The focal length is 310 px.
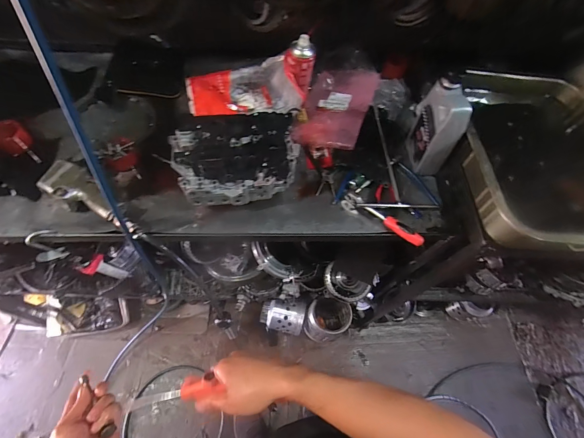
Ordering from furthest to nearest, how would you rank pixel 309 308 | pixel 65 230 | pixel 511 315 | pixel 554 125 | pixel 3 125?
pixel 511 315 > pixel 309 308 > pixel 554 125 > pixel 3 125 > pixel 65 230

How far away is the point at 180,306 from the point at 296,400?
1.063m

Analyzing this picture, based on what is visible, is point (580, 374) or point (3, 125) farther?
point (580, 374)

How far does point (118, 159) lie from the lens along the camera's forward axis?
0.732 m

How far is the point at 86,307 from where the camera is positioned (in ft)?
4.162

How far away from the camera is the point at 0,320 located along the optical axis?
128.9cm

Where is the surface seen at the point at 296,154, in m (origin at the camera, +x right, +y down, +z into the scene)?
(0.010, -0.135, 0.653)

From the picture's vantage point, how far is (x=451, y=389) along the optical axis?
1.232 meters

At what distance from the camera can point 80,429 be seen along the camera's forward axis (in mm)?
413

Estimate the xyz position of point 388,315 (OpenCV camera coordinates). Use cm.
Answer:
(38.9, 38.9, 125.5)

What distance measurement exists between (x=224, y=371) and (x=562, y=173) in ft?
3.193

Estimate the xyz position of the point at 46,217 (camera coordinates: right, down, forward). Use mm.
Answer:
(-525, -3, 668)

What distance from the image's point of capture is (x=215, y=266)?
102.0 centimetres

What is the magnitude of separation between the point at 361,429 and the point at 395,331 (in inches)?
42.10

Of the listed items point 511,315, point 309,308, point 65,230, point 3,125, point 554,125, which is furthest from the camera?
point 511,315

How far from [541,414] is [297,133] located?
55.03 inches

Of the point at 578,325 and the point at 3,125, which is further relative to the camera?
the point at 578,325

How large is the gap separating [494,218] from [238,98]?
698 mm

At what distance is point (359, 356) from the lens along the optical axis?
4.217ft

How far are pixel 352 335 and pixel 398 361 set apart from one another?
0.205 meters

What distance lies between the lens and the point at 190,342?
1.280 m

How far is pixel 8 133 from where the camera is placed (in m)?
0.737
